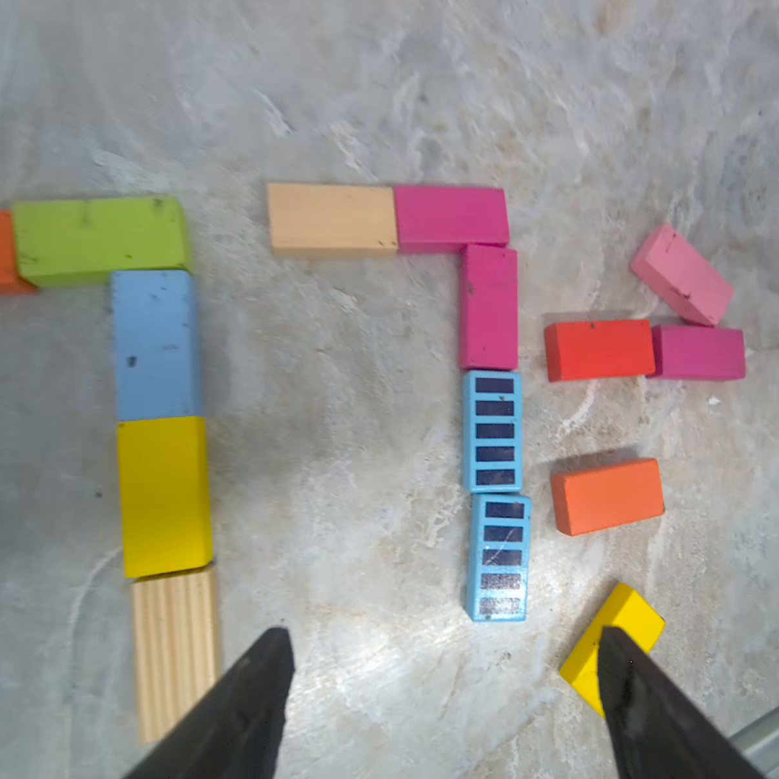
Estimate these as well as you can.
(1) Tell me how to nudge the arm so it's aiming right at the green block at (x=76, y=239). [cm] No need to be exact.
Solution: Just 15 cm left and 6 cm up.
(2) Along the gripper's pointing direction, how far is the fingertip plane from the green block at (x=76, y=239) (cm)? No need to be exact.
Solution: I'd say 13 cm.
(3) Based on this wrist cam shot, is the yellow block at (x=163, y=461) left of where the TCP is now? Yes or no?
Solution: yes
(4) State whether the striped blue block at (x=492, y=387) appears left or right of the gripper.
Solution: Easy: right.
